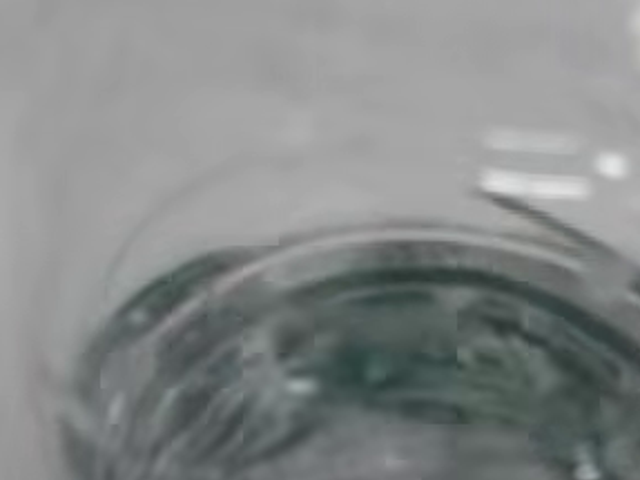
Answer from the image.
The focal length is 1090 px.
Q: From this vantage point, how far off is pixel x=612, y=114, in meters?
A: 0.328 meters
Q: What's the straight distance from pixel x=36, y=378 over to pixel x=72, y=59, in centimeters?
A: 15.8 centimeters
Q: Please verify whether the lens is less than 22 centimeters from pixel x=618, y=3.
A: No
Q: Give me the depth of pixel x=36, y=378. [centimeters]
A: 23.4 centimeters
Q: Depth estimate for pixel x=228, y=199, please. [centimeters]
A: 29.0 centimeters
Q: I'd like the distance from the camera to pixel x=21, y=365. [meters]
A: 0.237 meters
